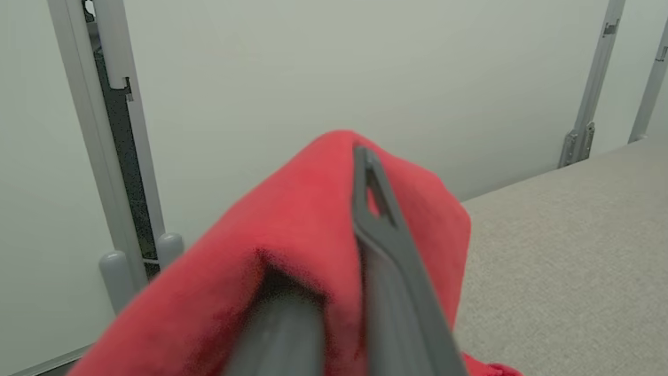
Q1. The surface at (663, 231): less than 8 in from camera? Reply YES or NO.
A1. NO.

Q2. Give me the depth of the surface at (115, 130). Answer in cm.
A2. 58.3 cm.

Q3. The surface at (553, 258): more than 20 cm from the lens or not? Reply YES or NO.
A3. YES.

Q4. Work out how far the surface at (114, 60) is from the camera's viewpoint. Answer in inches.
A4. 21.0 in.

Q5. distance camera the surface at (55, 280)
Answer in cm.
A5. 64.2 cm.

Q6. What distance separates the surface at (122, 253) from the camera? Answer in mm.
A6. 673 mm.

